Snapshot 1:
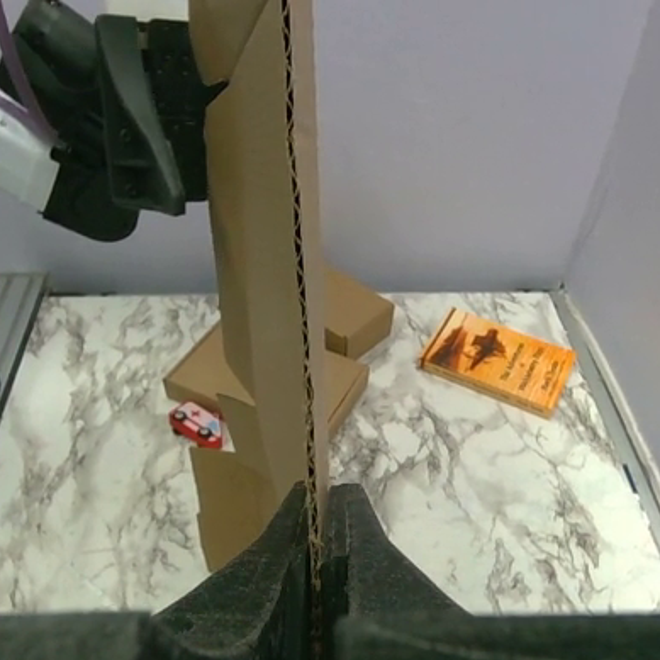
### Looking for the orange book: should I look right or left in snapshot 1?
right

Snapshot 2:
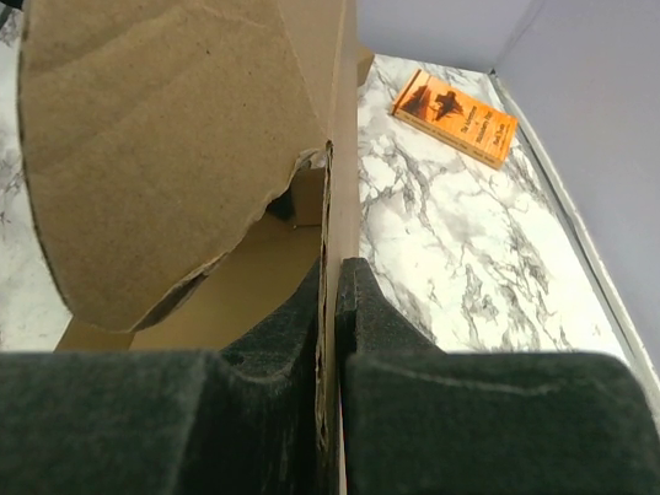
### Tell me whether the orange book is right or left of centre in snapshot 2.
right

